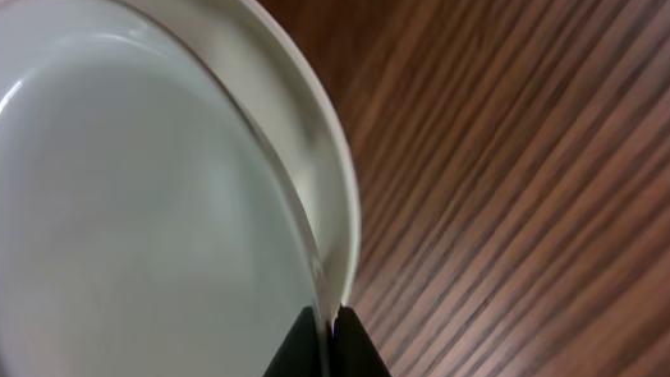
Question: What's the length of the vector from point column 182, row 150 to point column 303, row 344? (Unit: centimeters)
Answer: about 6.6 centimetres

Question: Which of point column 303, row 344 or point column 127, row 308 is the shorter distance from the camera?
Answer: point column 303, row 344

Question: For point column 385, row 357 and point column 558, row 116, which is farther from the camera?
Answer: point column 385, row 357

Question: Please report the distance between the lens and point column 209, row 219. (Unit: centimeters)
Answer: about 11.5 centimetres

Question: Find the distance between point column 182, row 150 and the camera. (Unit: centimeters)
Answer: about 11.3 centimetres

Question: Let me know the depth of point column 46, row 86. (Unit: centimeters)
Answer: about 12.3 centimetres

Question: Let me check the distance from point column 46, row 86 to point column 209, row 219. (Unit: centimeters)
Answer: about 6.7 centimetres

